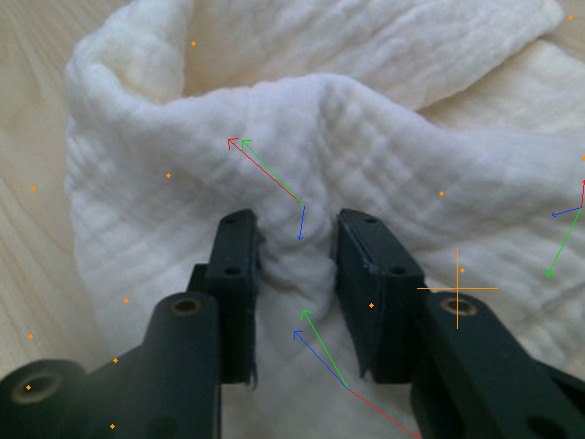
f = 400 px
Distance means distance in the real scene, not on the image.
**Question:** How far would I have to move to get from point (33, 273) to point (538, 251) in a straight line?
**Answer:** It comes to 14.8 cm.

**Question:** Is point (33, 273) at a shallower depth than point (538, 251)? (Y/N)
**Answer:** N.

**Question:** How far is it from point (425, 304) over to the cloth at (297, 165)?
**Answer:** It's about 4.7 cm.

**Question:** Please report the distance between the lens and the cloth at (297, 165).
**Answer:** I'd say 10.2 cm.

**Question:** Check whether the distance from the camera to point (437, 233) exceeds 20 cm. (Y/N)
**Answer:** N.

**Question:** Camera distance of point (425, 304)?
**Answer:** Its depth is about 7.1 cm.

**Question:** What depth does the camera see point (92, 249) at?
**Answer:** It's about 10.9 cm away.

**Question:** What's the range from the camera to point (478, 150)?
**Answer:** Roughly 10.0 cm.

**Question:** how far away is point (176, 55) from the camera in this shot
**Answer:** 12.7 cm or so.

